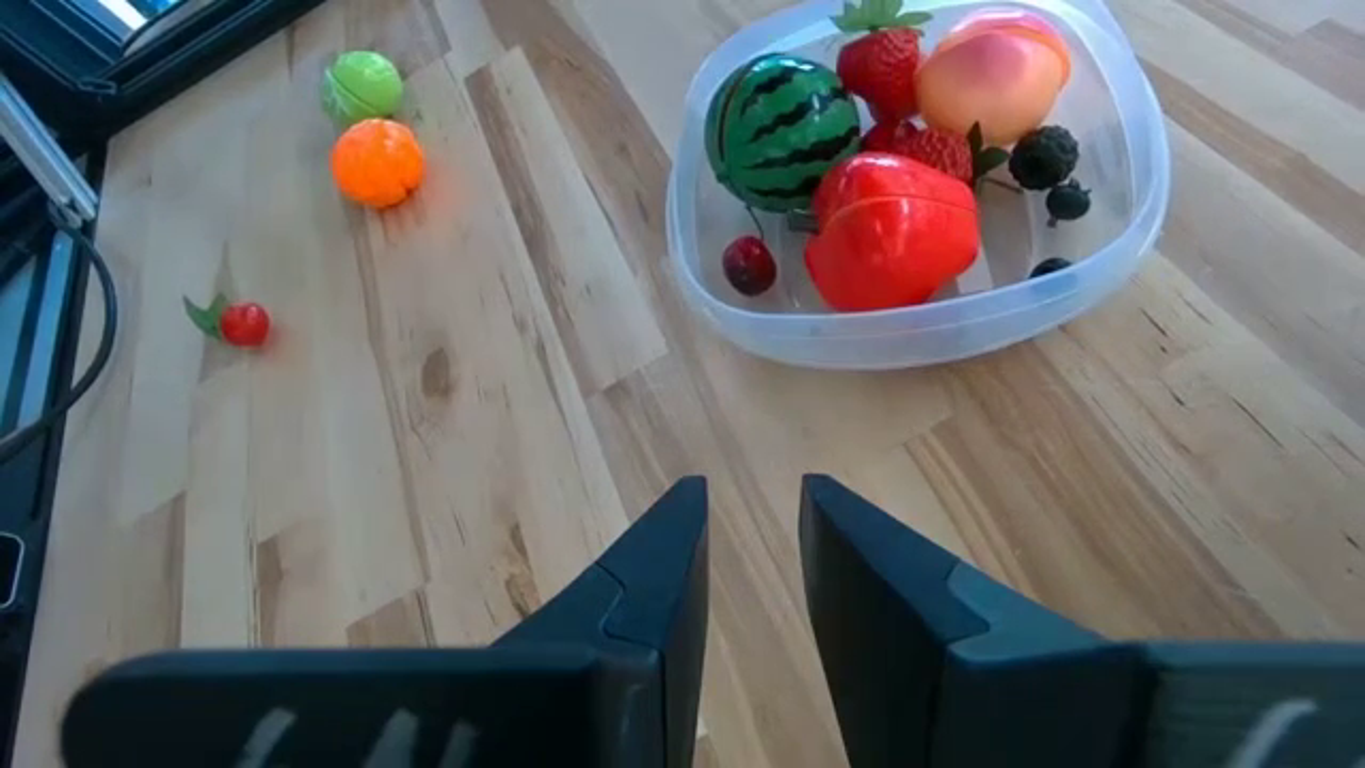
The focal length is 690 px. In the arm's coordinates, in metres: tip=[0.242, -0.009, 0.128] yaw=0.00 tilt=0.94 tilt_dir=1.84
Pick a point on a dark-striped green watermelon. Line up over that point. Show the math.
Dark-striped green watermelon: pixel (783, 129)
Where the gripper would land: (875, 653)
Offset right in the image ≈ -0.004 m
Offset up in the image ≈ 0.190 m
Image right, in the arm's axes = (cos(yaw), sin(yaw)) = (cos(0.00), sin(0.00)) = (1.000, 0.000)
Image up, in the arm's axes = (-sin(yaw), cos(yaw)) = (0.000, 1.000)
Move = offset right · image right + offset up · image up = -0.004 · (1.000, 0.000) + 0.190 · (0.000, 1.000) = (-0.004, 0.190) m
New position = tip + move = (0.242, -0.009) + (-0.004, 0.190) = (0.238, 0.181) m
Length of the move = √((-0.004)² + 0.190²) = 0.190 m
Lined up before the move (within 0.02 m)? 0.190 ≥ 0.02, so no
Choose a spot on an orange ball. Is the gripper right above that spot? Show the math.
Orange ball: pixel (376, 152)
Where the gripper would land: (875, 653)
Offset right in the image ≈ -0.252 m
Offset up in the image ≈ 0.293 m
Image right, in the arm's axes = (cos(yaw), sin(yaw)) = (cos(0.00), sin(0.00)) = (1.000, 0.000)
Image up, in the arm's axes = (-sin(yaw), cos(yaw)) = (0.000, 1.000)
Move = offset right · image right + offset up · image up = -0.252 · (1.000, 0.000) + 0.293 · (0.000, 1.000) = (-0.252, 0.293) m
New position = tip + move = (0.242, -0.009) + (-0.252, 0.293) = (-0.010, 0.284) m
Length of the move = √((-0.252)² + 0.293²) = 0.386 m
Lined up (within 0.02 m)? 0.386 ≥ 0.02, so no
